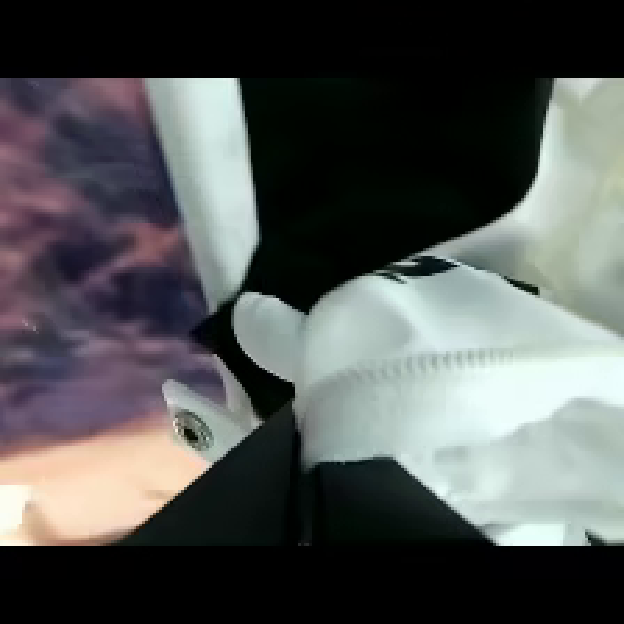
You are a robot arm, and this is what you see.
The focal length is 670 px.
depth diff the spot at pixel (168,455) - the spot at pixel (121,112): 6 cm
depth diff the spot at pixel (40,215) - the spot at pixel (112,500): -5 cm
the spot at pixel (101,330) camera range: 24 cm
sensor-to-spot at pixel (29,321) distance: 22 cm
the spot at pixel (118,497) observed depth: 27 cm
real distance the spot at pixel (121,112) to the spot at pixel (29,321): 8 cm
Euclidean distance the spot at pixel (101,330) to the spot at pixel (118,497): 7 cm
